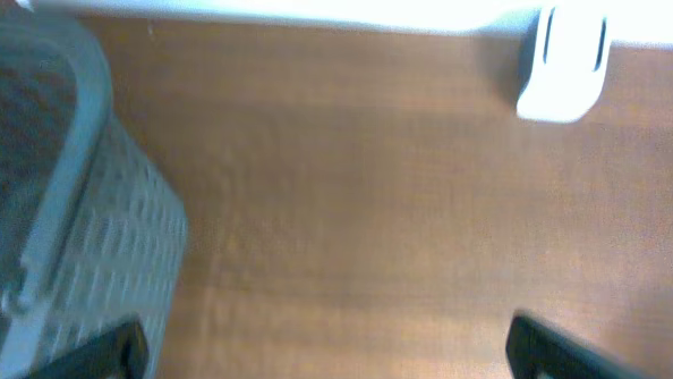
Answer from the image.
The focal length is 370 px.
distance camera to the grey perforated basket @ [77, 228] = 233 millimetres
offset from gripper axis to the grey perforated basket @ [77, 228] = left 161 millimetres and down 44 millimetres
